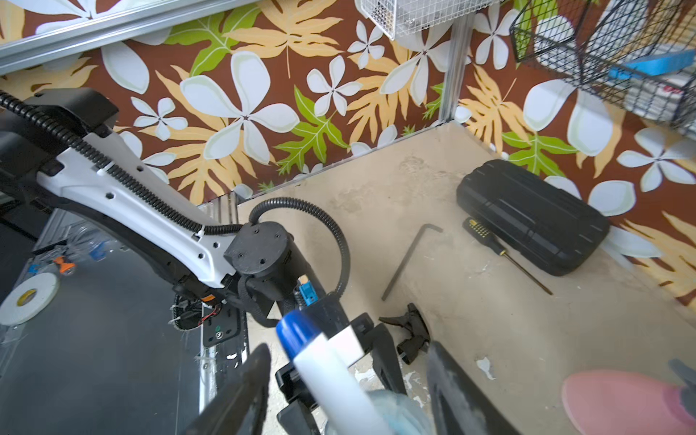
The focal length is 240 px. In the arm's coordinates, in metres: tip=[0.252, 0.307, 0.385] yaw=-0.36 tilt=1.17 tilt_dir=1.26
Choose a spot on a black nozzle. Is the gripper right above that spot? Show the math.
Black nozzle: pixel (410, 335)
Spot straight below the gripper: (350, 360)
Error right in the picture ≈ 0.067 m
Error up in the picture ≈ 0.111 m
Picture right, in the arm's axes = (cos(yaw), sin(yaw)) = (cos(-0.36), sin(-0.36)) = (0.936, -0.352)
Picture up, in the arm's axes = (-sin(yaw), cos(yaw)) = (0.352, 0.936)
Move = error right × picture right + error up × picture up = 0.067 × (0.936, -0.352) + 0.111 × (0.352, 0.936) = (0.102, 0.080) m
New position = tip + move = (0.252, 0.307) + (0.102, 0.080) = (0.354, 0.387) m
Distance to move = √(0.102² + 0.080²) = 0.130 m
Lined up (within 0.02 m)? 0.130 ≥ 0.02, so no
